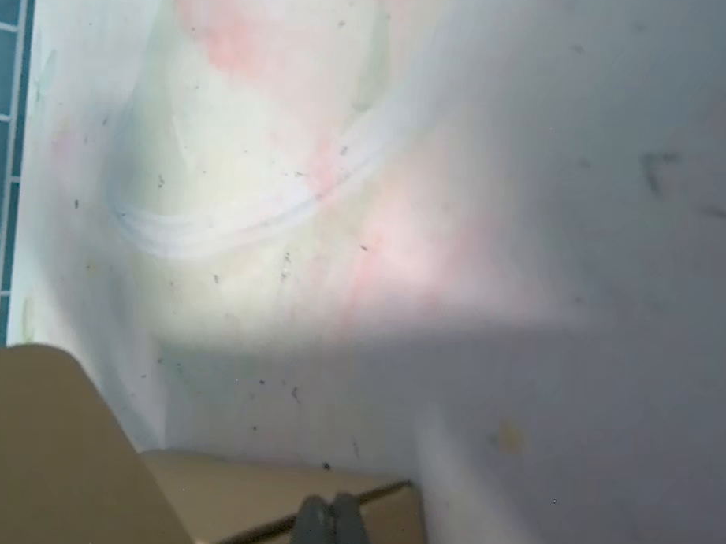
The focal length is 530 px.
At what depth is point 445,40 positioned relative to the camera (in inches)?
4.87

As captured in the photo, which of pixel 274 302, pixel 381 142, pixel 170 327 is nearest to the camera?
pixel 381 142

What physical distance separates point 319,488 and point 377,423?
2.1 cm

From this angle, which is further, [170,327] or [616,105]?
[170,327]

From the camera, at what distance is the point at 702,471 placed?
0.090m

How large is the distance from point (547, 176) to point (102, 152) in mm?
300

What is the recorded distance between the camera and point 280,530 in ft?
0.346

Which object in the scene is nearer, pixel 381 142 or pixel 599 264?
pixel 599 264

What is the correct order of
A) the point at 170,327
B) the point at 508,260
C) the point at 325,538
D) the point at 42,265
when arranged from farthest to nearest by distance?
the point at 42,265
the point at 170,327
the point at 508,260
the point at 325,538

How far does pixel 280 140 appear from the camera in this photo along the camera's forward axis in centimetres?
17.4

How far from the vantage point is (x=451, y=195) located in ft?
0.405

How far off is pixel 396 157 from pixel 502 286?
42mm

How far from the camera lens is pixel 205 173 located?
0.214 m

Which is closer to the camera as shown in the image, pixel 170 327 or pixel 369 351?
pixel 369 351

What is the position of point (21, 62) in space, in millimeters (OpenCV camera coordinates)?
(-385, -220, 552)

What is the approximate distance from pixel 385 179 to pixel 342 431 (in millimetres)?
65

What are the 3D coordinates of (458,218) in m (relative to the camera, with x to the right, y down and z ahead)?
(0.021, -0.012, 0.122)

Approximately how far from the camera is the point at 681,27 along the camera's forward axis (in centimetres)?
8.9

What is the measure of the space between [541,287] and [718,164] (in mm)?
35

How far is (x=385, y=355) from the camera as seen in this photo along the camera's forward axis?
139 mm

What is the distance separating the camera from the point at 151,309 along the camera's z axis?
255 millimetres

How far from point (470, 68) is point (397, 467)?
0.090 m

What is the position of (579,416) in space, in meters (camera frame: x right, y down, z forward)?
(0.039, 0.024, 0.103)
